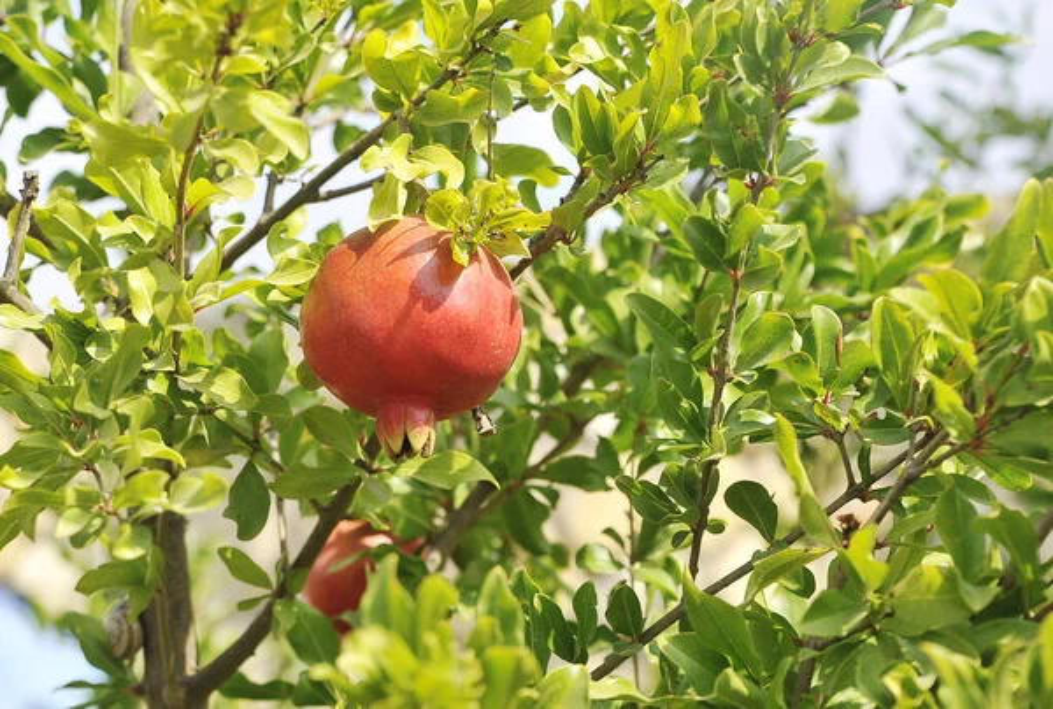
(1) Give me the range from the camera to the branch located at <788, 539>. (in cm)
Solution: Close to 79.2 centimeters.
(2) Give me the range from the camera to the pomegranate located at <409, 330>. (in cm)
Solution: Close to 73.0 centimeters.
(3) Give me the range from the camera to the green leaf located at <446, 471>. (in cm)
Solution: Close to 79.1 centimeters.
